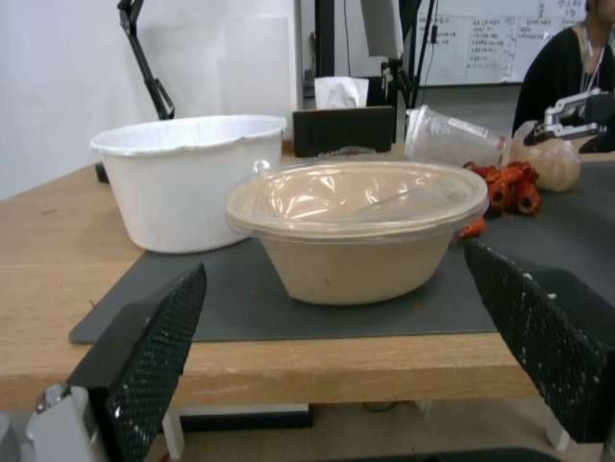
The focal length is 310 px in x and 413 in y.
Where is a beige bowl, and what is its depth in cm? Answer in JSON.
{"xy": [356, 256], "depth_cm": 20.6}
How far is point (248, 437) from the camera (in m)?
1.09
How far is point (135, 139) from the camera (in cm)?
41.8
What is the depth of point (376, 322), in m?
0.23
